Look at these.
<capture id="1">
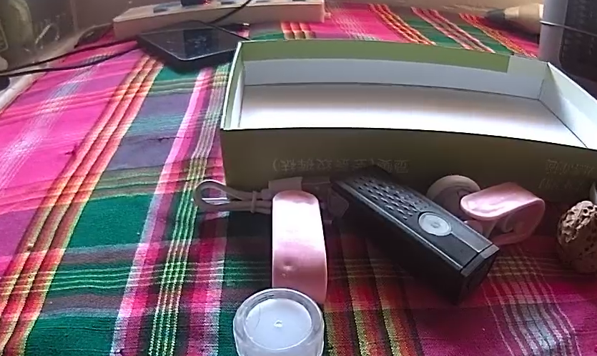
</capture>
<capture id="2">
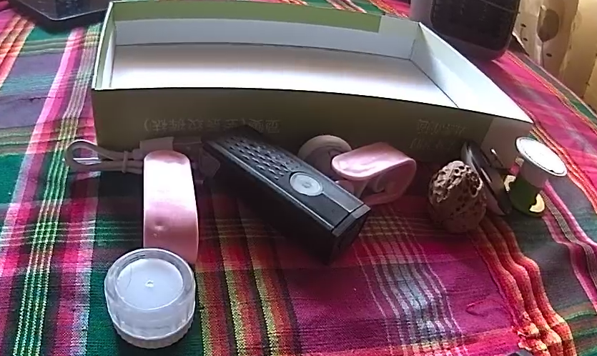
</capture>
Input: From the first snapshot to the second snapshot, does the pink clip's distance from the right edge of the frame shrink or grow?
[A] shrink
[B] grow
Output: B
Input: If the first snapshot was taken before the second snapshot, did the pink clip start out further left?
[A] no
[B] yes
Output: A
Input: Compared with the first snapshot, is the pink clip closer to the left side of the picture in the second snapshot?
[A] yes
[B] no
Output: A
